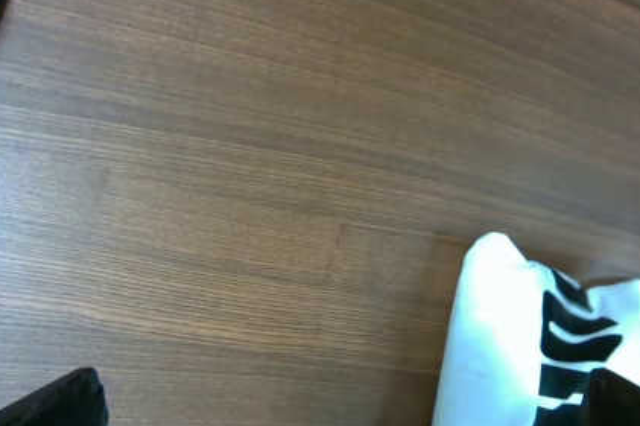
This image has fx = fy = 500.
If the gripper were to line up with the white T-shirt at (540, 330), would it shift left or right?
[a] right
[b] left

a

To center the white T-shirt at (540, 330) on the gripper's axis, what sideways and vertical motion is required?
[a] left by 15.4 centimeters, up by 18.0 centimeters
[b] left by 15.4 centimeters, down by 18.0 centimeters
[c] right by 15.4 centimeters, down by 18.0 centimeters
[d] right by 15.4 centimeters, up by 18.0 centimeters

c

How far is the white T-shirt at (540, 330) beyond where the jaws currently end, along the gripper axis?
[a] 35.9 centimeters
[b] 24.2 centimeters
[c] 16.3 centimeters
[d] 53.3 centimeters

b

